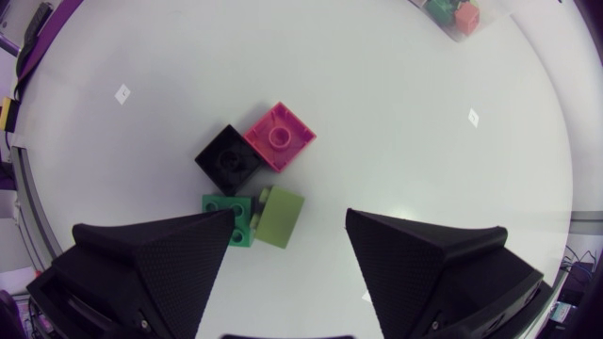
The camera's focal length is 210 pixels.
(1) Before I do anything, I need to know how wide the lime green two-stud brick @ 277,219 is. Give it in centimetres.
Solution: 1.9 cm.
